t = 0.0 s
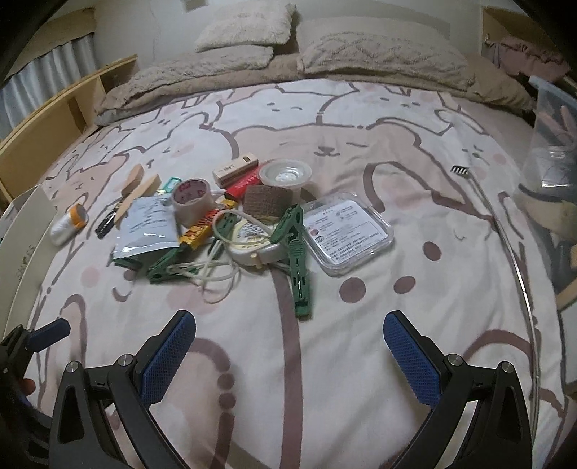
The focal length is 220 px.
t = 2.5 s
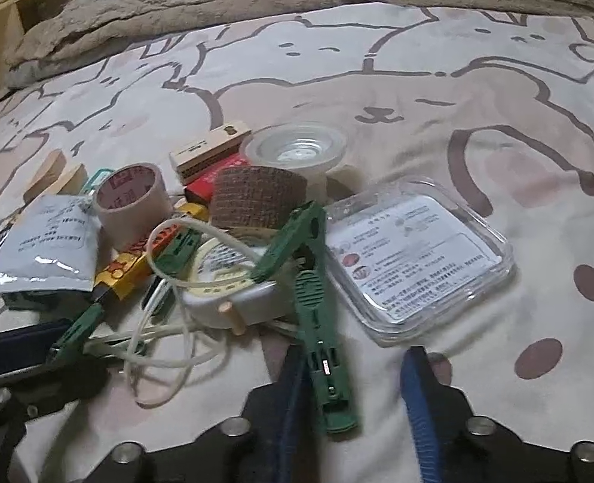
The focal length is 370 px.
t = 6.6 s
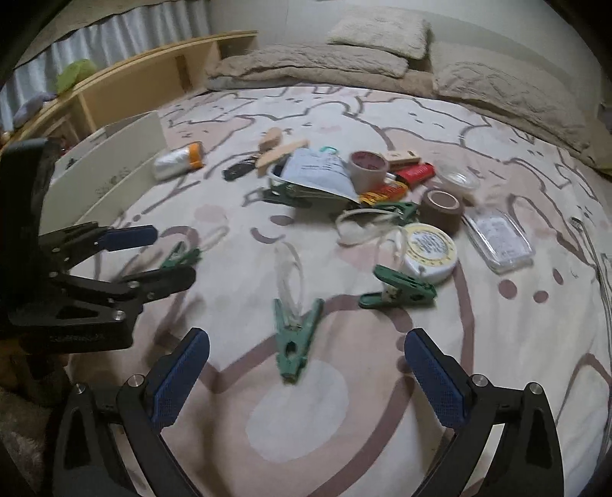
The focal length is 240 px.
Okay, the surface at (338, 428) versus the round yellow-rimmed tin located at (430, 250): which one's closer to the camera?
Looking at the surface at (338, 428) and the round yellow-rimmed tin located at (430, 250), what sits nearer the lens is the surface at (338, 428).
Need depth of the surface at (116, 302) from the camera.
The estimated depth of the surface at (116, 302) from the camera is 0.093 meters.
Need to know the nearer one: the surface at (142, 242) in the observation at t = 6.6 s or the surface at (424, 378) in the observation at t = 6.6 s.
Between the surface at (142, 242) in the observation at t = 6.6 s and the surface at (424, 378) in the observation at t = 6.6 s, the one more in the foreground is the surface at (424, 378) in the observation at t = 6.6 s.
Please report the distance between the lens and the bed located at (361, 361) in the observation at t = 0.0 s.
The bed located at (361, 361) in the observation at t = 0.0 s lies at roughly 0.125 meters from the camera.
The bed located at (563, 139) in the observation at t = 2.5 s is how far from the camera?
The estimated depth of the bed located at (563, 139) in the observation at t = 2.5 s from the camera is 0.199 meters.
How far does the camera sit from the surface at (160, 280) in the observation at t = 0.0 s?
The surface at (160, 280) in the observation at t = 0.0 s sits 0.176 meters from the camera.
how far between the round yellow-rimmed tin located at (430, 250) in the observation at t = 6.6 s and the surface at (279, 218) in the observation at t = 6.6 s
distance from the round yellow-rimmed tin located at (430, 250) in the observation at t = 6.6 s to the surface at (279, 218) in the observation at t = 6.6 s is roughly 0.133 meters
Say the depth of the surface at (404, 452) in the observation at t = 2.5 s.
The range from the camera to the surface at (404, 452) in the observation at t = 2.5 s is 0.095 meters.
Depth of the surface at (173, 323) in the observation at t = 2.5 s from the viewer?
The surface at (173, 323) in the observation at t = 2.5 s lies at roughly 0.149 meters from the camera.
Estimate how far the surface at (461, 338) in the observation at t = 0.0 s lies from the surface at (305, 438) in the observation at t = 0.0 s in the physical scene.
In the real scene, the surface at (305, 438) in the observation at t = 0.0 s and the surface at (461, 338) in the observation at t = 0.0 s are separated by 0.126 meters, point to point.
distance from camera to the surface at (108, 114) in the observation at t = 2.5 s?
Along the camera's viewing axis, the surface at (108, 114) in the observation at t = 2.5 s is 0.395 meters out.
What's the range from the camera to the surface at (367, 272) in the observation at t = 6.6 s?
The distance from the camera to the surface at (367, 272) in the observation at t = 6.6 s comes out to 0.165 meters.
